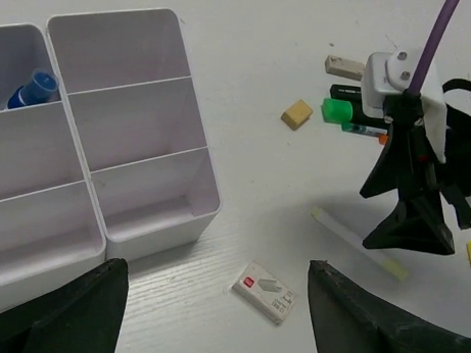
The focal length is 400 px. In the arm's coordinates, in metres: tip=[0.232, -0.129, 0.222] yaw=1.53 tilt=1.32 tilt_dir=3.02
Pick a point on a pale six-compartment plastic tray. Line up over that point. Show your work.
Pale six-compartment plastic tray: pixel (161, 233)
Spot straight below the gripper: (146, 342)
Gap right in the image: about -0.002 m
Gap up in the image: about 0.075 m
Image right, in the arm's axes = (cos(yaw), sin(yaw)) = (cos(1.53), sin(1.53)) = (0.041, 0.999)
Image up, in the arm's axes = (-sin(yaw), cos(yaw)) = (-0.999, 0.041)
Move = gap right * image right + gap up * image up = -0.002 * (0.041, 0.999) + 0.075 * (-0.999, 0.041) = (-0.075, 0.001) m
Goal = tip + move = (0.232, -0.129) + (-0.075, 0.001) = (0.157, -0.128) m
Length of the move = sqrt((-0.075)^2 + 0.001^2) = 0.075 m
Lined up before the move (within 0.02 m)? 0.075 >= 0.02, so no
